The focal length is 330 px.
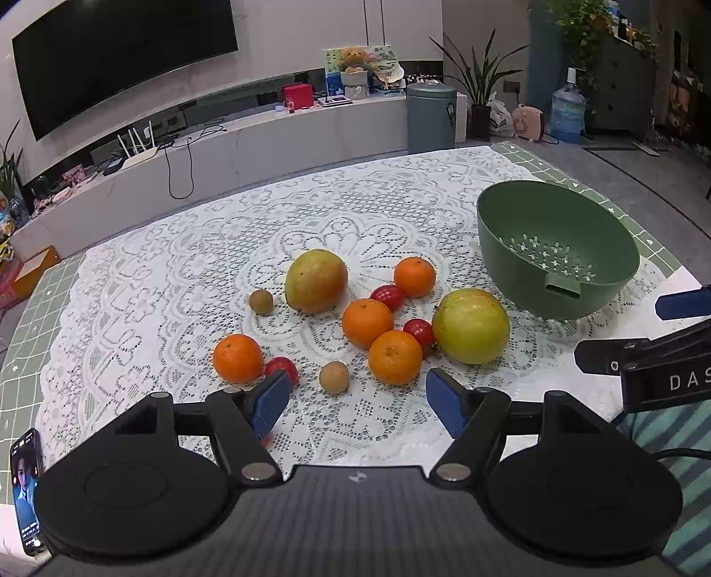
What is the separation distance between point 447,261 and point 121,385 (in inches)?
16.24

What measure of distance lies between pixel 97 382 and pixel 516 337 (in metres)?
0.470

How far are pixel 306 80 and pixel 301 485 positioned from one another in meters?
1.949

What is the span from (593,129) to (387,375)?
294.6 centimetres

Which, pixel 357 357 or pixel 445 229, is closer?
pixel 357 357

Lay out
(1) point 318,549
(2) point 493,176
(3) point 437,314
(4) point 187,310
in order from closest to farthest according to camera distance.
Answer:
(1) point 318,549, (3) point 437,314, (4) point 187,310, (2) point 493,176

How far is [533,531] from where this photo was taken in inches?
1.55

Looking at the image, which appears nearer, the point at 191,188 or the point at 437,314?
the point at 437,314

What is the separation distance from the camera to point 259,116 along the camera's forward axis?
1.470m

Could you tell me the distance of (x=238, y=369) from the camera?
274 mm

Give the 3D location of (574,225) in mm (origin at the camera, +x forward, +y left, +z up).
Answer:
(362, -287, 94)

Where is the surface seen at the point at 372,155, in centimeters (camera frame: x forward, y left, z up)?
(167.9, -8.5, 76.2)

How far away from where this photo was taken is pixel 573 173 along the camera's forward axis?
152.3cm

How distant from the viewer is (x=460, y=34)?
151.2cm

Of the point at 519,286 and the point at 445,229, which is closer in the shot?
the point at 519,286

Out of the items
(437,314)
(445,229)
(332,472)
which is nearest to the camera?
(332,472)

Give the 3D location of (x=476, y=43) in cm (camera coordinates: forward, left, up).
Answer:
(157.4, -77.0, 163.4)

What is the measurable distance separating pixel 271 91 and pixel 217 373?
5.777ft

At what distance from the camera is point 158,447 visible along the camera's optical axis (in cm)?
6.1

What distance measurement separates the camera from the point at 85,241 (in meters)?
1.347

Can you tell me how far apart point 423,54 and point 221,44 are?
1.166 m

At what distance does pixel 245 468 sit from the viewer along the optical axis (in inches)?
2.42

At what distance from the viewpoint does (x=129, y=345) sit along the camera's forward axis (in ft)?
1.090
